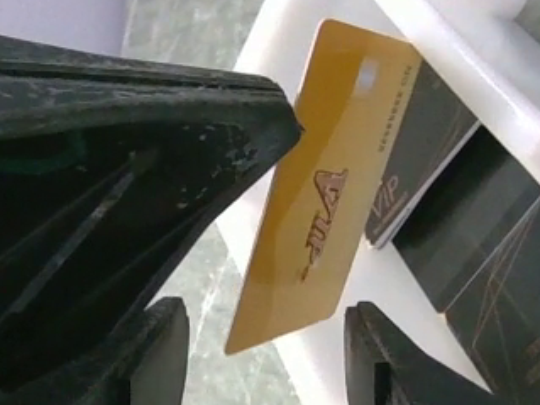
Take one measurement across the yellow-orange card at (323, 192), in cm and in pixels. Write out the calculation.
True span ≈ 7.7 cm
Edges: (280, 334), (373, 33)
Span in pixels = √((373 - 280)² + (334 - 33)²) = 315 px
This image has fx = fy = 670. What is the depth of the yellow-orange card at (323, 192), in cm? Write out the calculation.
Distance from the camera = focal length · true span / span in pixels = 670 · 7.7 / 315 = 16.4 cm
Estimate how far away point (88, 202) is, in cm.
11.7
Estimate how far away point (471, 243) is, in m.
0.240
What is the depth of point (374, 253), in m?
0.268
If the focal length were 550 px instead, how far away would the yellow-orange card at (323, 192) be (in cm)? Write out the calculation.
Distance from the camera = focal length · true span / span in pixels = 550 · 7.7 / 315 = 13.4 cm
